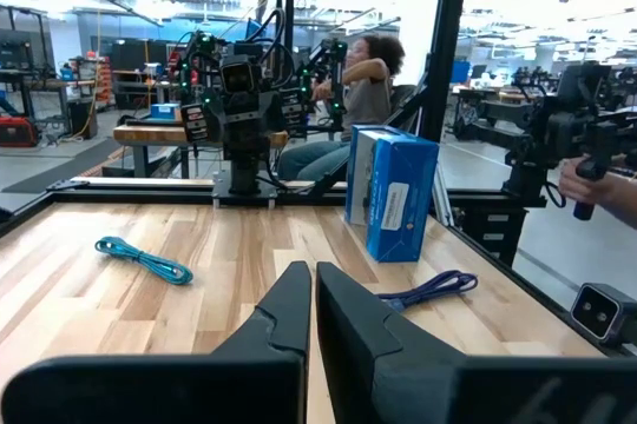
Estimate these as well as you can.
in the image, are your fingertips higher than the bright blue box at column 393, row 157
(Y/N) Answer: N
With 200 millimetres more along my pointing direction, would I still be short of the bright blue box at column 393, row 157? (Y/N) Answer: Y
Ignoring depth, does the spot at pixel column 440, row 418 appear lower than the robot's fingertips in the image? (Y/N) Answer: Y
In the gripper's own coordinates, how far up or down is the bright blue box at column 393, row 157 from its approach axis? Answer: 43 millimetres down
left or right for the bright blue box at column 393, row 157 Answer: right
